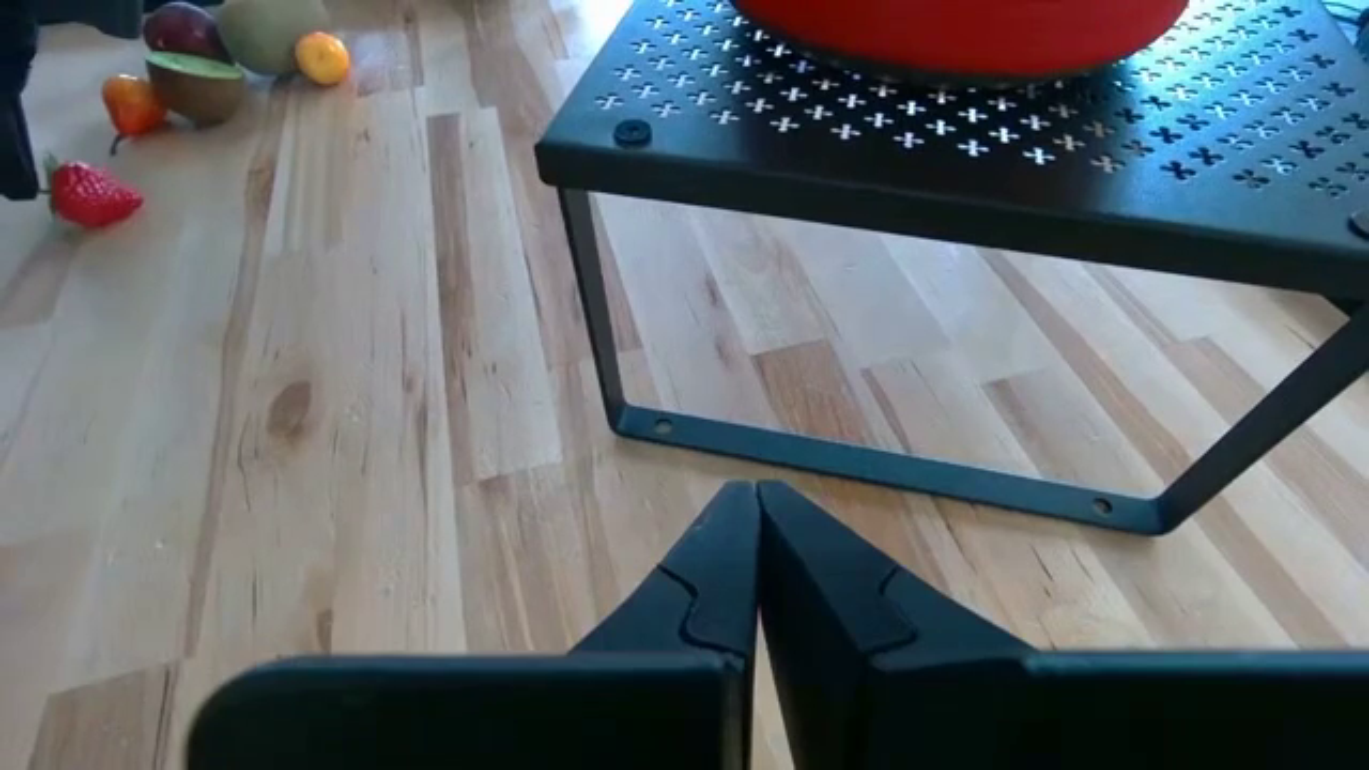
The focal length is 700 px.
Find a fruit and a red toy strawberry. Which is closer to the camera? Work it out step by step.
Fruit: at (197, 84), depth: about 40.9 cm
Red toy strawberry: at (93, 202), depth: about 36.4 cm
Depths: 36.4 < 40.9
Closer to the camera: red toy strawberry
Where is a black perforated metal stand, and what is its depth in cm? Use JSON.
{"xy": [1333, 366], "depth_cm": 18.1}
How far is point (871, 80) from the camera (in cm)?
19.4
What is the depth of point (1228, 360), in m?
0.304
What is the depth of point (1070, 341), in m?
0.312
